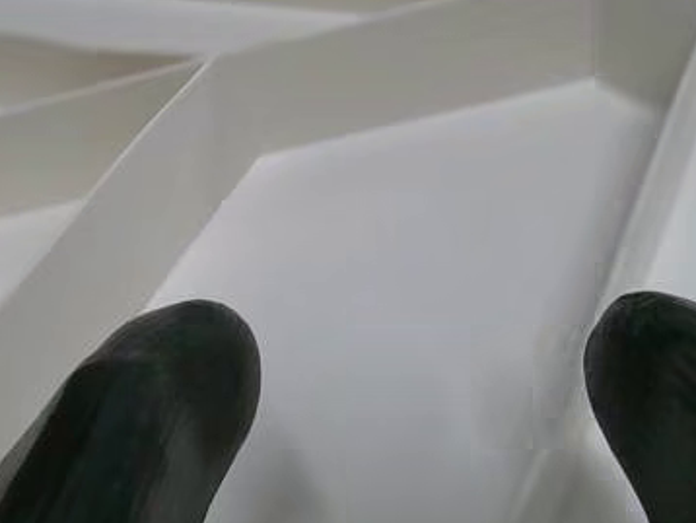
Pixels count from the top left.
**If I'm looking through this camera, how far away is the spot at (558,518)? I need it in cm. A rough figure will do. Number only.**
12

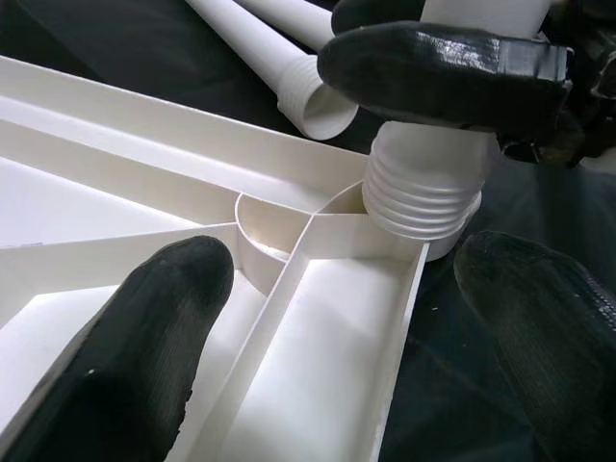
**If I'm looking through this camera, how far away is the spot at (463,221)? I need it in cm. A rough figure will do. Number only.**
18

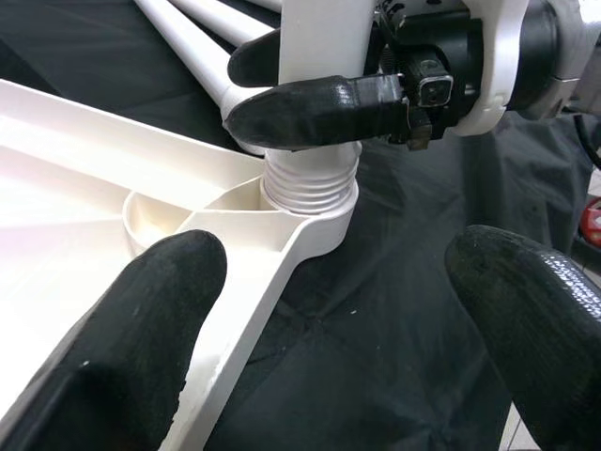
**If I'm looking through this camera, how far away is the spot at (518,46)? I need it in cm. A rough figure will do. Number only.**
14

